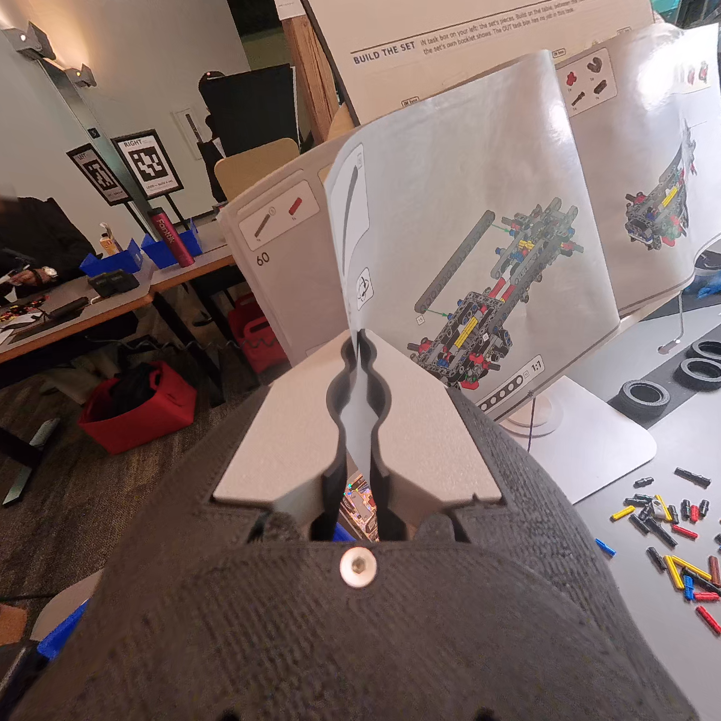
**Need depth of the wooden post near (308, 74) from the camera.**
About 1.78 m.

**I need to know: is point (156, 444) over 3.9 m from the camera? (yes/no)**
No.

**0.1 m: is point (642, 32) farther than that from the camera? (yes/no)**
Yes.

**depth from camera for point (94, 4)**
About 3.24 m.

**If you measured straight from point (77, 415) to the wooden post near (308, 74) with a ruler, what would you get?**
About 2.55 m.

**How far from the camera would you say point (40, 102) is?**
About 3.09 m.

**point (399, 158) further from lens than point (77, 415)
(yes/no)**
No.

